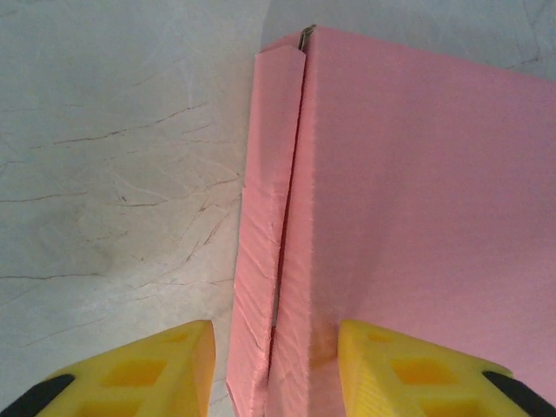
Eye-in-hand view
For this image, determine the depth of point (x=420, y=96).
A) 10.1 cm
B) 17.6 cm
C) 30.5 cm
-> A
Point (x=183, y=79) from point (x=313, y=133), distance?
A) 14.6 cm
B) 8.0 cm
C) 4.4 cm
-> C
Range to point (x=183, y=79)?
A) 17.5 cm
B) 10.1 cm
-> B
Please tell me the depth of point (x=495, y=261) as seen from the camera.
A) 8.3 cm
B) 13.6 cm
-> B
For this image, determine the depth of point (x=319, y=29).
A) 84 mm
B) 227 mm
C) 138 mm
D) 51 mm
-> A
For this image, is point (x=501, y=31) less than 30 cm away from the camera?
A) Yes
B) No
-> A
